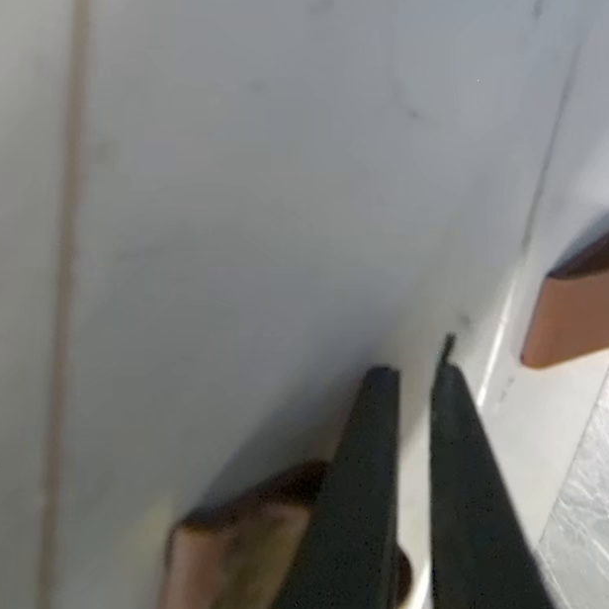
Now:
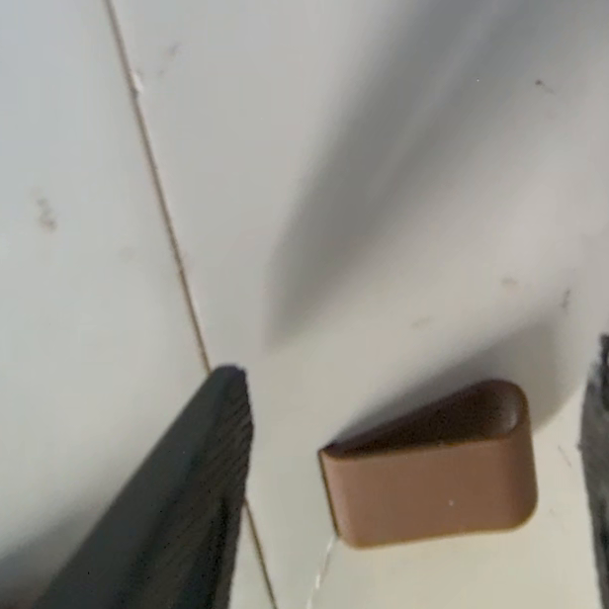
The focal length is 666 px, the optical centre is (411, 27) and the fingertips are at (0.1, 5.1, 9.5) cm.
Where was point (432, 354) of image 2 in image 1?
[608, 199]
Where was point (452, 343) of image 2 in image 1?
out of view
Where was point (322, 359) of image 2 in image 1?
[576, 190]
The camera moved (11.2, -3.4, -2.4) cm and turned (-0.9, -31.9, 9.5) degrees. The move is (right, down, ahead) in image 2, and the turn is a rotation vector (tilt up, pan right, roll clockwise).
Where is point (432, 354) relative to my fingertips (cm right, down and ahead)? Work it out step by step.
Match in image 1: (608, 199)
Lens distortion: small
Corrected for the turn = (608, 199) rotated by (0.9, 31.9, -9.5) degrees = (1201, 173)
Shift in x = 1201 − 432 = 769 px
Pixels from centre = 1201 − 411 = 790 px
Depth = (focal length × move right − pixels from centre × move ahead) / shift = (666 × 11.2 − 790 × (-2.4)) / 769 = (7459.2 − (-1896)) / 769 = 9355.2 / 769 = 12.2 cm
Right of the camera ≈ 0.4 cm
Down from the camera ≈ 5.6 cm
From the fingertips = (right, down, depth) − fingertips = (0.4, 5.6, 12.2) − (0.1, 5.1, 9.5) = (0.3, 0.5, 2.7) cm
Between the fingers? no
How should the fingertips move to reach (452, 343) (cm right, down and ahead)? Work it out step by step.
Match in image 1: out of view, so can't triangulate
Depth by eye ≈ 11.8 cm
Right of the camera ≈ 0.7 cm
Down from the camera ≈ 5.2 cm
From the fingertips = (right, down, depth) − fingertips = (0.7, 5.2, 11.8) − (0.1, 5.1, 9.5) = (0.6, 0.1, 2.3) cm
Between the fingers? no
